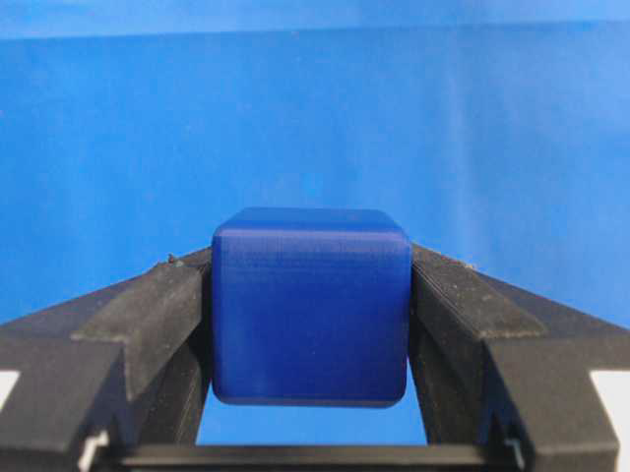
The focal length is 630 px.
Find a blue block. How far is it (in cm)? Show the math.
Pixel: (310, 305)
Edges: (211, 305), (408, 309)
Size in pixels = sqrt((408 - 211)^2 + (309 - 305)^2) = 197 px
True size ≈ 4.1 cm
Depth = focal length * true size / size in pixels = 630 * 4.1 / 197 = 13.1 cm
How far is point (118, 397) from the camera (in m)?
0.093
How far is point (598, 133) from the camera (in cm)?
34.2
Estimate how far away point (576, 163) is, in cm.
34.3
